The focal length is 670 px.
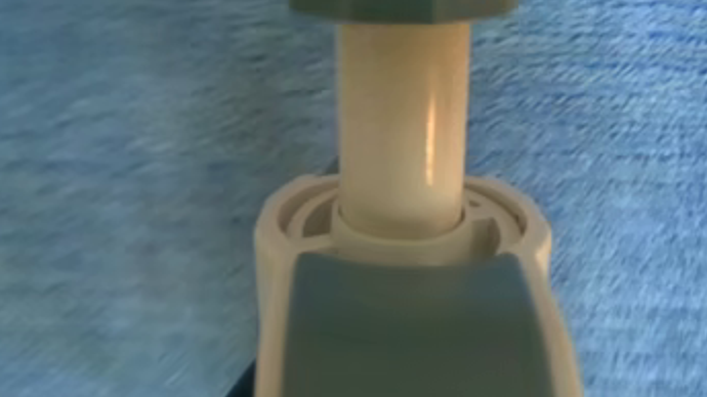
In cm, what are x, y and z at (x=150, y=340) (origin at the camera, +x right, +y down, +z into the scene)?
(-5.8, 4.0, 19.6)

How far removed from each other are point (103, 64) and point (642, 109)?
139 mm

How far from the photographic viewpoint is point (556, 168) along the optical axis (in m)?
0.172

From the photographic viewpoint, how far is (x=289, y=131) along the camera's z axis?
17.4cm

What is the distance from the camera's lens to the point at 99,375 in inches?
7.89

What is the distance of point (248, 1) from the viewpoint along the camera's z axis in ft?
0.536

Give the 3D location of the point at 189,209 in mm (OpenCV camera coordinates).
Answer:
(-44, 3, 183)

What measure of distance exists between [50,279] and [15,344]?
24mm

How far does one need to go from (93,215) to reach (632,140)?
146 millimetres

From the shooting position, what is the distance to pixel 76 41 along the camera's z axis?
170 mm

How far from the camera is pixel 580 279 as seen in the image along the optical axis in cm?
18.2

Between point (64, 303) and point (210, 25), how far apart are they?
0.091 metres

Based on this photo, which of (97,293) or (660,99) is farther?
(97,293)

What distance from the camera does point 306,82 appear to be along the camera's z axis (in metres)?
0.169

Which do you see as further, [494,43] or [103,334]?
[103,334]

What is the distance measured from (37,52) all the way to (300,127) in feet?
0.232

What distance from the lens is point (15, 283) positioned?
19.3 centimetres

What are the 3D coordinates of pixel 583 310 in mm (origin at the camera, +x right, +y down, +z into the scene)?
(64, 30, 185)

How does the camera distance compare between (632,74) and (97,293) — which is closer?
(632,74)

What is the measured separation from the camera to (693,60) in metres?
0.161
